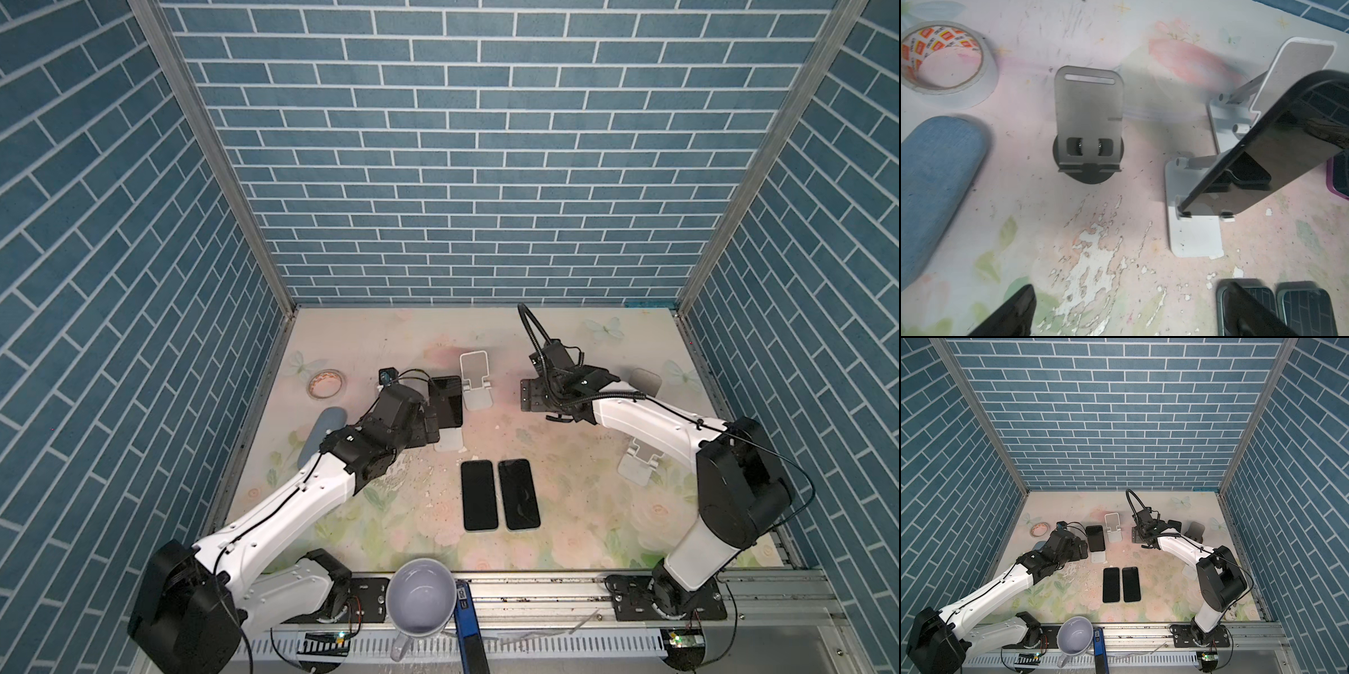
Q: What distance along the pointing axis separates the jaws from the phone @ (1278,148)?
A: 5.3 centimetres
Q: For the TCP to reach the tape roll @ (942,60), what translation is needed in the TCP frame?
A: Left 22.2 centimetres / up 10.5 centimetres / forward 21.1 centimetres
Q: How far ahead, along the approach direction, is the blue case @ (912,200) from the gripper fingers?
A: 8.3 centimetres
